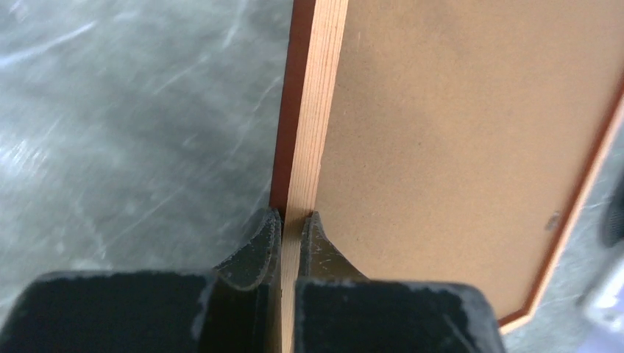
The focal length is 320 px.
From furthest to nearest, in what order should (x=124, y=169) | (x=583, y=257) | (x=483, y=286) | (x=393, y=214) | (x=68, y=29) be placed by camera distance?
(x=583, y=257)
(x=483, y=286)
(x=393, y=214)
(x=124, y=169)
(x=68, y=29)

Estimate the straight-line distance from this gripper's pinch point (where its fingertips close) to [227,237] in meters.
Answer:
0.035

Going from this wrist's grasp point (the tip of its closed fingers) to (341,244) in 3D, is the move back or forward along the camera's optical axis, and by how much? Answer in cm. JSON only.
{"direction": "forward", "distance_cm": 3.3}

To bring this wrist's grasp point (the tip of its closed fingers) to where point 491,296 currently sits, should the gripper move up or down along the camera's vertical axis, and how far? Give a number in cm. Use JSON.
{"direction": "down", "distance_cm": 9.6}

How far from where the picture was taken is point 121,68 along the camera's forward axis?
108mm

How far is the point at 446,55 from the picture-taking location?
17.2cm

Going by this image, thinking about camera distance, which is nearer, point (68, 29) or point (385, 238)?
point (68, 29)

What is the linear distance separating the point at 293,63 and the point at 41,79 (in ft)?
0.283

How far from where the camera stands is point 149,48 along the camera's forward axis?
0.360ft

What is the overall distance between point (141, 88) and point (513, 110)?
230 mm

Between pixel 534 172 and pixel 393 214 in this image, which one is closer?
pixel 393 214

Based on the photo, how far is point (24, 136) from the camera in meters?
0.101

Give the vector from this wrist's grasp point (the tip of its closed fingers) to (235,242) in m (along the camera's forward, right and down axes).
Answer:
(0.005, -0.030, 0.013)

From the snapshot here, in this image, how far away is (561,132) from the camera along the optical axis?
0.265 m

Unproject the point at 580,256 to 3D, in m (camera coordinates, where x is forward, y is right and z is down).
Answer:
(0.439, 0.376, 0.109)

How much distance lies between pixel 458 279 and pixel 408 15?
0.210 meters

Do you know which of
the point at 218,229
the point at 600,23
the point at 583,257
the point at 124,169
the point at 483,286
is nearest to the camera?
the point at 124,169

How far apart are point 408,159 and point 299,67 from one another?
9.1 cm

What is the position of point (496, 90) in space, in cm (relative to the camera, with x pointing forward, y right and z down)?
(20.4, 12.0, -5.7)

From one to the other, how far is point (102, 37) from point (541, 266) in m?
0.424

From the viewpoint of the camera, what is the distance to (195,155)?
0.130 m

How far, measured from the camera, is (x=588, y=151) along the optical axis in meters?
0.302

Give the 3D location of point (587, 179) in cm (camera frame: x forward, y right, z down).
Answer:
(31.3, 27.6, 0.1)

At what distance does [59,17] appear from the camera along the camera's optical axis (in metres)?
0.096

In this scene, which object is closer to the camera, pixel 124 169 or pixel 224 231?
pixel 124 169

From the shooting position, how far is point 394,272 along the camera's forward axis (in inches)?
8.46

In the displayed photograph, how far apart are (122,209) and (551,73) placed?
284 millimetres
